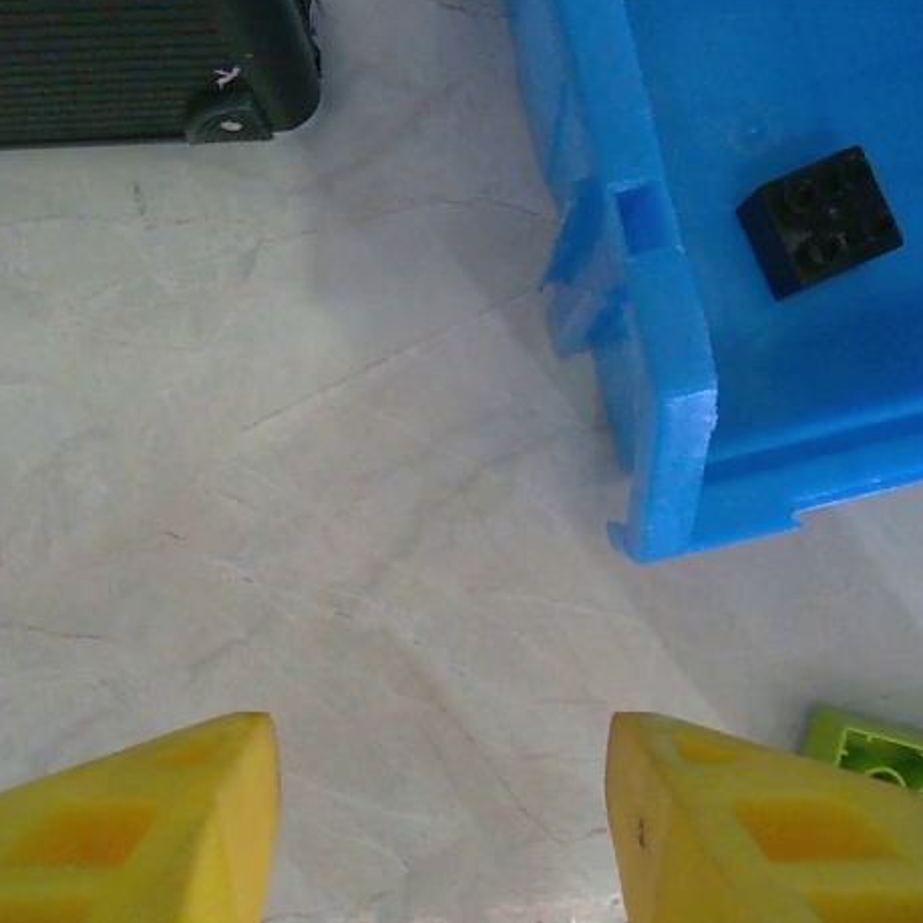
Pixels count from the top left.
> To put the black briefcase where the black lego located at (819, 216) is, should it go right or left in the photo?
right
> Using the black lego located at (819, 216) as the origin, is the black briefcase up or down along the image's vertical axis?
up
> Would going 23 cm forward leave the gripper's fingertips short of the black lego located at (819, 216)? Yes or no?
no
